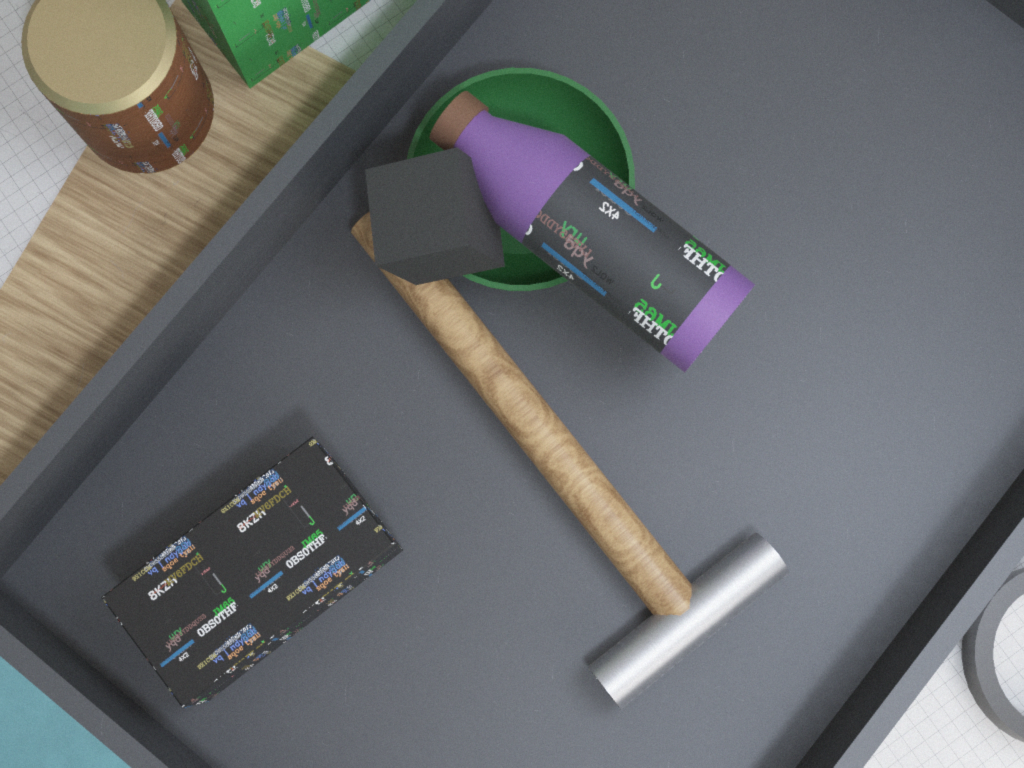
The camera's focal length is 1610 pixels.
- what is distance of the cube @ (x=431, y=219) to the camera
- The range from the camera to the cube @ (x=431, y=219) is 0.761 m.
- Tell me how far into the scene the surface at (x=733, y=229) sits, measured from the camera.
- The camera sees the surface at (x=733, y=229) at a depth of 0.861 m.
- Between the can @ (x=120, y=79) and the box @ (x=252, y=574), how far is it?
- The can @ (x=120, y=79) lies at a distance from the box @ (x=252, y=574) of about 0.243 m.
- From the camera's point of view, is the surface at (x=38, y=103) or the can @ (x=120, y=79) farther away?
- Between the can @ (x=120, y=79) and the surface at (x=38, y=103), the greater distance from the camera belongs to the surface at (x=38, y=103).
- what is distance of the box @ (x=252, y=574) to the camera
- The z-distance from the camera to the box @ (x=252, y=574) is 0.765 m.
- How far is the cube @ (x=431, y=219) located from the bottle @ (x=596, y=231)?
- The 3D distance between the cube @ (x=431, y=219) and the bottle @ (x=596, y=231) comes to 0.078 m.
